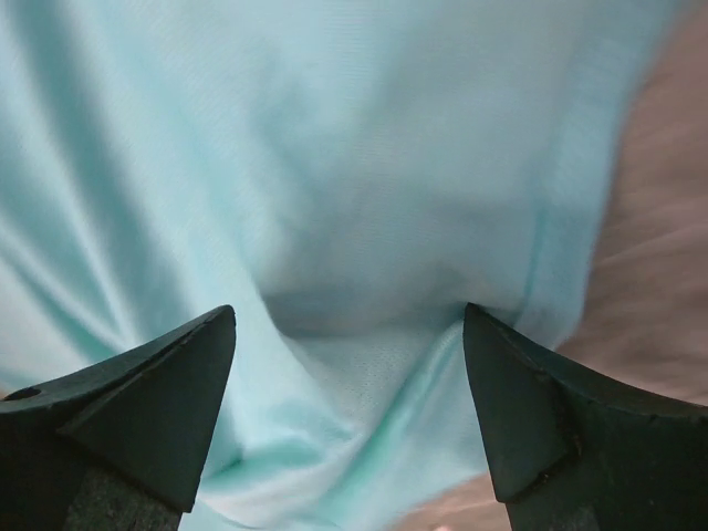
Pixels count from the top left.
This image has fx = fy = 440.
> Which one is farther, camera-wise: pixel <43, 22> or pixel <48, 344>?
pixel <48, 344>
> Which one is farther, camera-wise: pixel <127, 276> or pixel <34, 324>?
pixel <34, 324>
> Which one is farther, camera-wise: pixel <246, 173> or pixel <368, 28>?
pixel <246, 173>
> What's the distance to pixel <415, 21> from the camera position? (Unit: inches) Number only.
4.4
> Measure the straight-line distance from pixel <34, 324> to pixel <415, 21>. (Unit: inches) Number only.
9.4
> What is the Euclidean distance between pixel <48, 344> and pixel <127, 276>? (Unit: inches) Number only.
3.6
